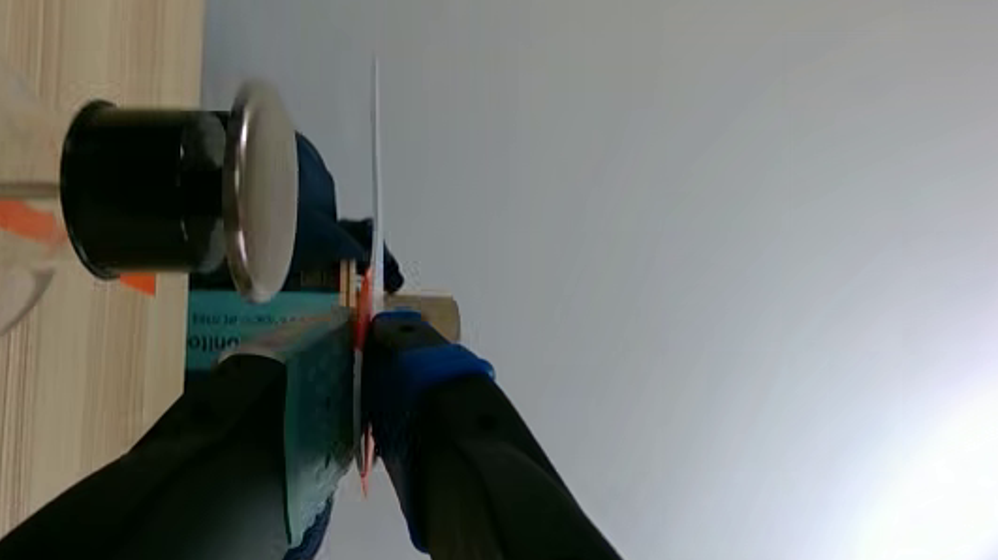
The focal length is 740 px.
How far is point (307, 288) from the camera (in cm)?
61.6
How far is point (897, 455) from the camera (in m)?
1.345
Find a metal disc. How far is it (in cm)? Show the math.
Pixel: (260, 179)
Edges: (260, 81), (260, 301)
Span in the image = 301 - 81 = 220 px
Physical span ≈ 4.5 cm
Depth = focal length × physical span / span in the image = 740 × 4.5 / 220 = 15.1 cm
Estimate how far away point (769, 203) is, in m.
1.096
